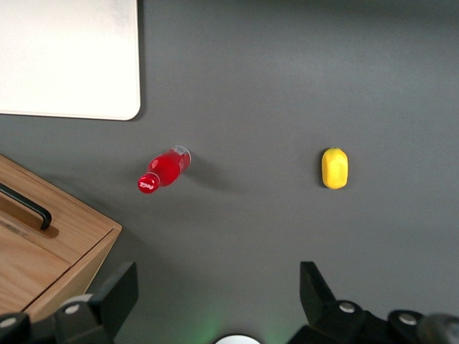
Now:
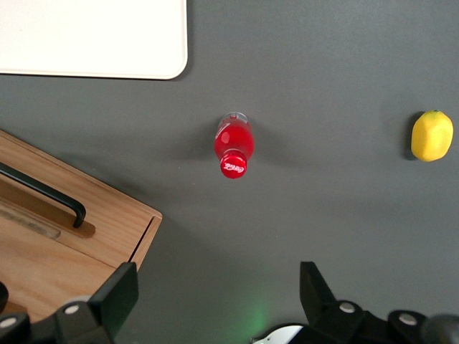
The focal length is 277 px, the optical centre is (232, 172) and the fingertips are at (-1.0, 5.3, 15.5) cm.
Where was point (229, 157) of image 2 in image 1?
[144, 177]
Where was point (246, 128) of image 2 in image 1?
[176, 158]
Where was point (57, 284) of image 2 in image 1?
[16, 267]
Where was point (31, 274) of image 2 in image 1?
out of view
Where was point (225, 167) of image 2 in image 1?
[140, 185]
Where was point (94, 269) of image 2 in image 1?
[48, 260]
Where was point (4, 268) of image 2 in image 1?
out of view
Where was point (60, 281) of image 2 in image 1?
[19, 265]
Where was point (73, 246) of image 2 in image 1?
[36, 242]
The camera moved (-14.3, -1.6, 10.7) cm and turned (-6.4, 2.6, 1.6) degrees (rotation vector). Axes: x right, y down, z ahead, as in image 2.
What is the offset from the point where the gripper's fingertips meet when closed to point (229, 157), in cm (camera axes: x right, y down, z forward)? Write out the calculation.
Same point in image 1: (144, 177)
Lens distortion: small
Without the rotation = (144, 177) rotated by (6.4, -2.6, -1.6) degrees = (129, 149)
Parallax in x = 129 - 229 = -100 px
Pixels from centre = 129 - 232 = -103 px
Depth = (focal length * move right - pixels from centre * move ahead) / parallax = (277 * (-14.3) - (-103) * 10.7) / (-100) = (-3961.1 - (-1102.1)) / (-100) = -2859 / (-100) = 28.6 cm
Right of the camera = (x - centre x) * depth / focal length = (229 - 232) * 28.6 / 277 = -0.3 cm
Down from the camera = (y - centre y) * depth / focal length = (157 - 172) * 28.6 / 277 = -1.5 cm
From the fingertips = (right, down, depth) - fingertips = (-0.3, -1.5, 28.6) - (-1.0, 5.3, 15.5) = (0.7, -6.8, 13.1) cm
Between the fingers? no
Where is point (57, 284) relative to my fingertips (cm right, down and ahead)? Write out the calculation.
Same point in image 1: (16, 267)
Lens distortion: small
Without the rotation = (16, 267) rotated by (6.4, -2.6, -1.6) degrees = (5, 242)
Parallax in x = 5 - 57 = -52 px
Pixels from centre = 5 - 232 = -227 px
Depth = (focal length * move right - pixels from centre * move ahead) / parallax = (277 * (-14.3) - (-227) * 10.7) / (-52) = (-3961.1 - (-2428.9)) / (-52) = -1532.2 / (-52) = 29.5 cm
Right of the camera: about -18.9 cm
Down from the camera: about 12.1 cm
From the fingertips = (right, down, depth) - fingertips = (-18.9, 12.1, 29.5) - (-1.0, 5.3, 15.5) = (-17.9, 6.8, 14.0) cm
Between the fingers? no
